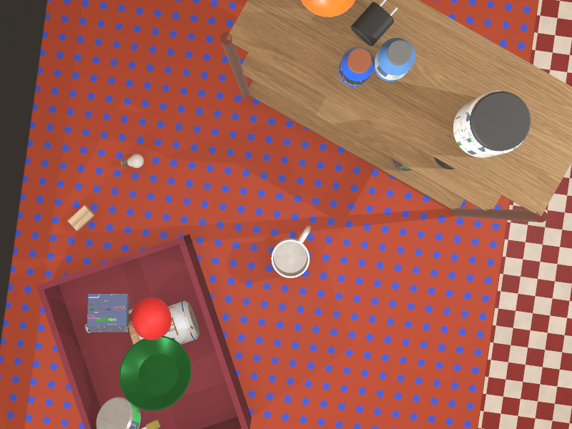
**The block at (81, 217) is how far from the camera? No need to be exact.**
approx. 1.9 m

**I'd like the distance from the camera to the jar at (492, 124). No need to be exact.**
approx. 1.1 m

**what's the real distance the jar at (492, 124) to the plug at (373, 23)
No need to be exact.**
approx. 0.2 m

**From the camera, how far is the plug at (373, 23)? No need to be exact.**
approx. 1.2 m

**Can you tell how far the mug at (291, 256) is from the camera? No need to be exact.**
approx. 1.9 m

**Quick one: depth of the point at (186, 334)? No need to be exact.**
approx. 1.8 m

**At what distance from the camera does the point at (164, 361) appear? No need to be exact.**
approx. 1.8 m

